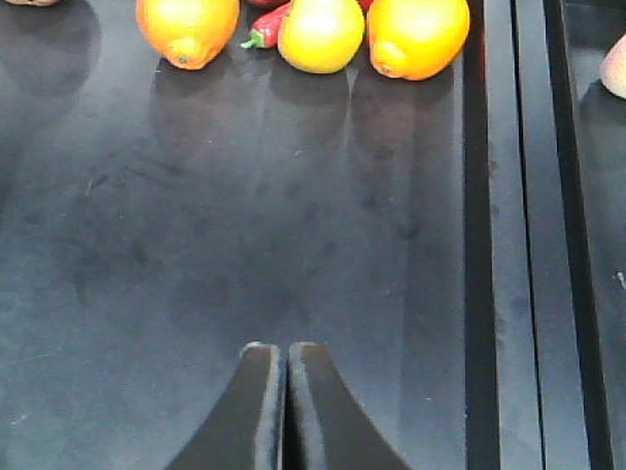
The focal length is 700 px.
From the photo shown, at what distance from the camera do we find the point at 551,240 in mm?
500

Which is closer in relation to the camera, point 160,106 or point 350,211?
point 350,211

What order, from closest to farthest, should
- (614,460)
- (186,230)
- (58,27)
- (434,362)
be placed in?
1. (614,460)
2. (434,362)
3. (186,230)
4. (58,27)

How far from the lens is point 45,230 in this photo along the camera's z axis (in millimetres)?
554

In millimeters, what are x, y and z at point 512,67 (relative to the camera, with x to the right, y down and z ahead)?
(169, -143, 599)

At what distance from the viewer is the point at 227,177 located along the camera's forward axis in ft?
1.961

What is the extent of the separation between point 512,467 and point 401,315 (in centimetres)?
15.1

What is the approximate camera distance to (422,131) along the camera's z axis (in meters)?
0.640

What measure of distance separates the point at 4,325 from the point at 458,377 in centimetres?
33.0

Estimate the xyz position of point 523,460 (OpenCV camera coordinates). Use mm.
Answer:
(121, 129, 411)

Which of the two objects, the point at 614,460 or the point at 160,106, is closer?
the point at 614,460

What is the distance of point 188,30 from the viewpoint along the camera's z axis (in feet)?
2.020

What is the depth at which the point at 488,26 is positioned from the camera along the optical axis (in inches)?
24.68

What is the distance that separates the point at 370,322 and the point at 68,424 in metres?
0.224

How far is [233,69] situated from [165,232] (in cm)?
19.8

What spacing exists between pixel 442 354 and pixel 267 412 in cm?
44.0

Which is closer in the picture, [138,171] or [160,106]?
[138,171]

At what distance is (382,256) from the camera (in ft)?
1.841

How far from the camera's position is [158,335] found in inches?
20.02

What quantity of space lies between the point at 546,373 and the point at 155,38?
430 mm

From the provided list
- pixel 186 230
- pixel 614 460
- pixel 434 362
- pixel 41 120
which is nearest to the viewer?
pixel 614 460

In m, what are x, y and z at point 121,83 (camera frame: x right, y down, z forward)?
(-0.181, -0.143, 0.654)

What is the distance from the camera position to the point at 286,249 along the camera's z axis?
560mm
